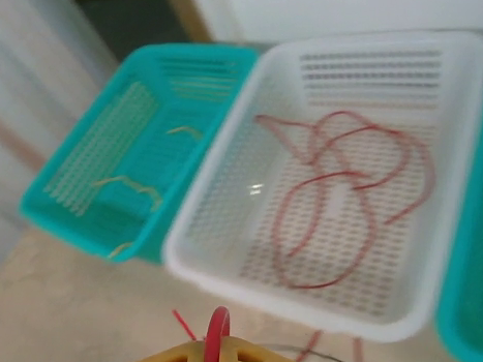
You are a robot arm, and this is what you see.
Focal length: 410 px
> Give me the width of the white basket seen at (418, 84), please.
In reality, the white basket seen at (418, 84) is 27 cm wide.
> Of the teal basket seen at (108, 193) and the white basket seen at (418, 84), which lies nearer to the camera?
Checking the teal basket seen at (108, 193) against the white basket seen at (418, 84), the one with less depth is the white basket.
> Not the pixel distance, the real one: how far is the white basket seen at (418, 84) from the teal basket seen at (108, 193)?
The white basket seen at (418, 84) and the teal basket seen at (108, 193) are 48 cm apart.
